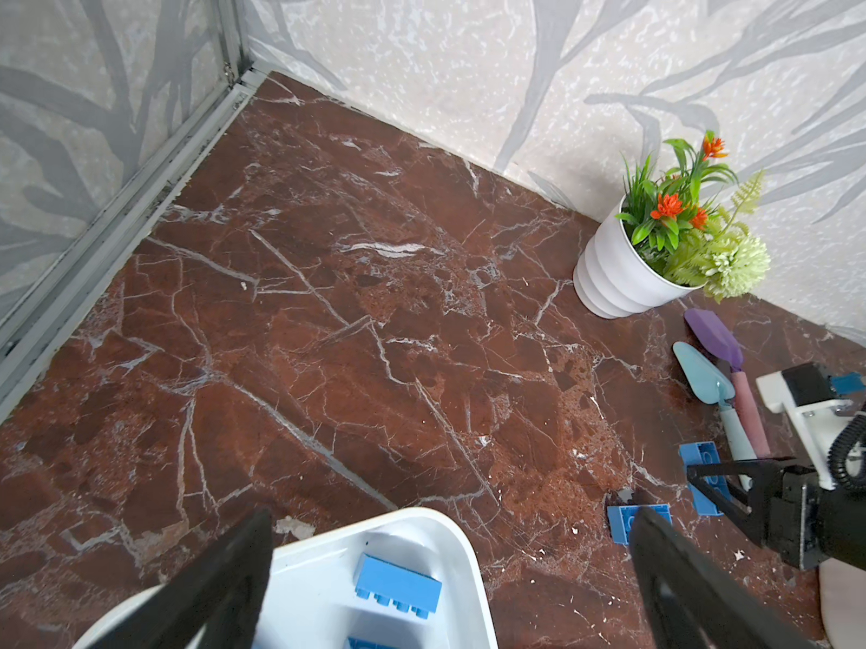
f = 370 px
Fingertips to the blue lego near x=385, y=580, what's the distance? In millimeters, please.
228 mm
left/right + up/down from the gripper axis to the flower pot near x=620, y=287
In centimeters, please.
20.1 cm to the right, 6.7 cm down
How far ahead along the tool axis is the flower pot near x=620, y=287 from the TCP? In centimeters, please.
33.0 cm
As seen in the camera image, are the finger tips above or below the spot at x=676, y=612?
above
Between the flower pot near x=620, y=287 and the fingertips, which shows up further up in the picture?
the flower pot near x=620, y=287
